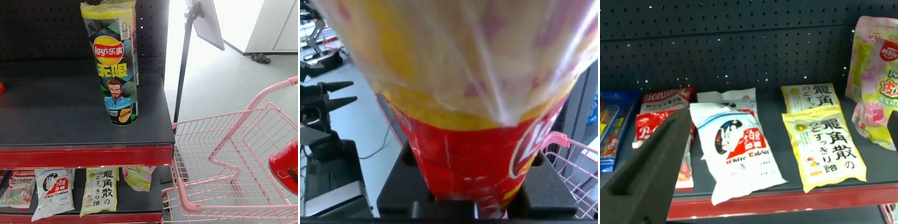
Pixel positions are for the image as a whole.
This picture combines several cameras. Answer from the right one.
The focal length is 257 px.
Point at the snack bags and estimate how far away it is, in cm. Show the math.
Pixel: (734, 148)
Endpoints: (703, 154), (762, 135)
Apparent size = sqrt((762 - 703)^2 + (154 - 135)^2) = 62 px
Real size ≈ 11.4 cm
Depth = focal length * real size / apparent size = 257 * 11.4 / 62 = 47.3 cm
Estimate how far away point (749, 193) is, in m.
0.43
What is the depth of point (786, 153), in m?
0.50
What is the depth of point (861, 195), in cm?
46.1
